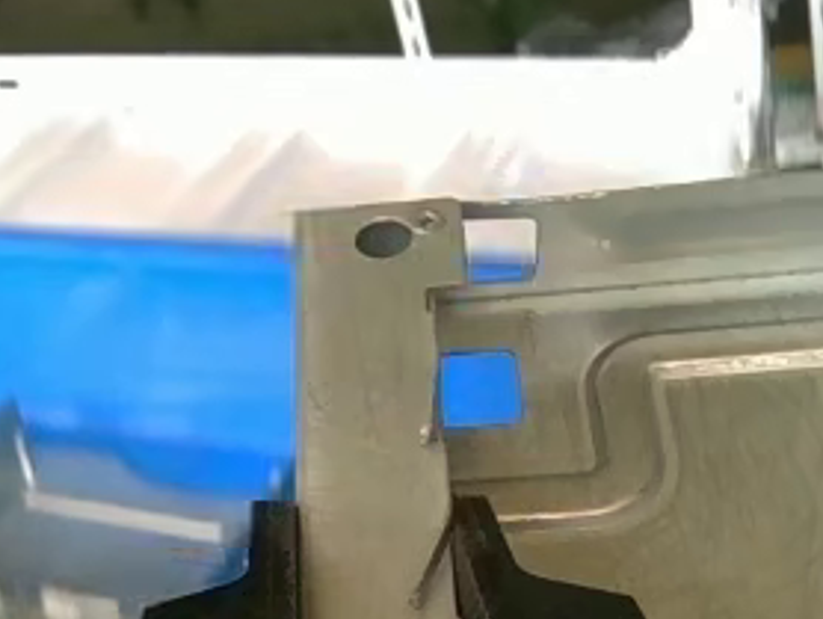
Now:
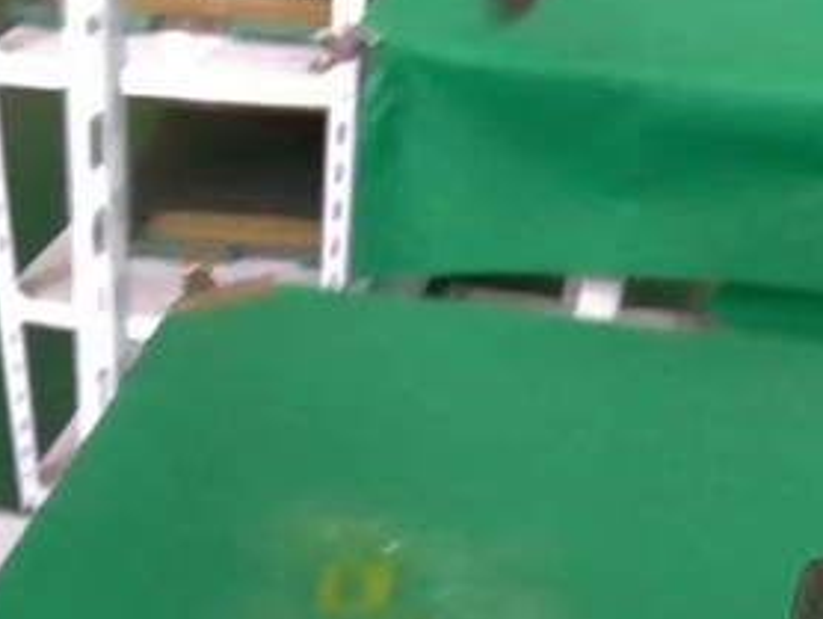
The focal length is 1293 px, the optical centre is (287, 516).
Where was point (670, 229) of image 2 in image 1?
out of view
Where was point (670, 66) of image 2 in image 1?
out of view
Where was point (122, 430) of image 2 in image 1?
out of view
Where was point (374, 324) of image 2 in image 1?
out of view
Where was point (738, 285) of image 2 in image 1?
out of view
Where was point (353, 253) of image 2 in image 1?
out of view
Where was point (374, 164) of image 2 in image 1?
out of view
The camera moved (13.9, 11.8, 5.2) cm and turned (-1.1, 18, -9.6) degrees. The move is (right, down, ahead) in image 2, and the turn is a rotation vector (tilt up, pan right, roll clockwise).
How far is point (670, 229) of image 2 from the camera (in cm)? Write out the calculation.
Same point in image 1: out of view, so can't triangulate
Estimated depth ~ 135.9 cm
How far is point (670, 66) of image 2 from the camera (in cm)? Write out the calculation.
Same point in image 1: out of view, so can't triangulate
Estimated depth ~ 127.9 cm
